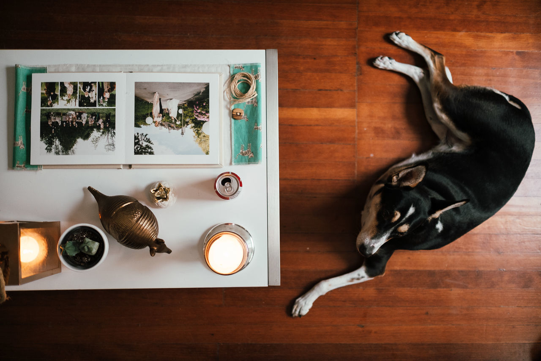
Judging from the image, the gold teapot shaped ornament located at (129, 222) is about 233 millimeters long.
The white ceramic pot measures 118 millimeters across.
Side to side, the width of the black and white dog is about 606 millimeters.
In reality, the spool of twine is 76 millimeters wide.
Of the two, the gold teapot shaped ornament located at (129, 222) and the black and white dog, the one nearest the camera is the gold teapot shaped ornament.
